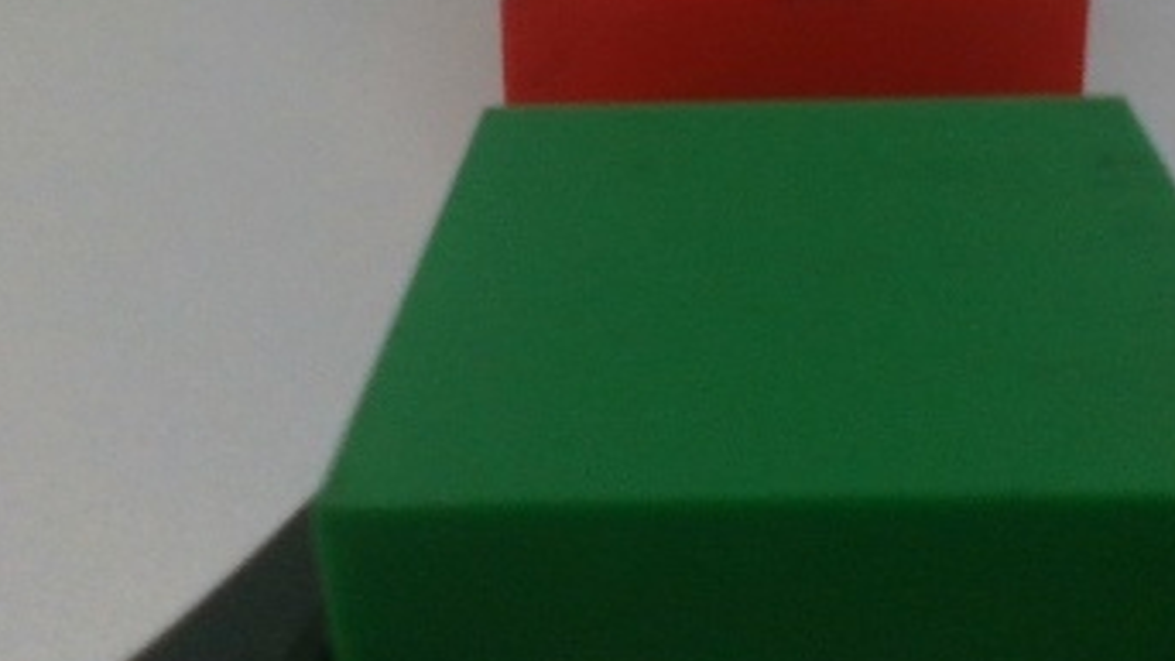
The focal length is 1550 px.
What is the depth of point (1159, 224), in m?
0.106
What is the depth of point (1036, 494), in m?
0.081
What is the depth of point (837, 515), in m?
0.079
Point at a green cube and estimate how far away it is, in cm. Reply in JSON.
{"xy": [834, 460], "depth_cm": 8.1}
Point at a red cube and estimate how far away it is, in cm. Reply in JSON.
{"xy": [673, 5], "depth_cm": 13.2}
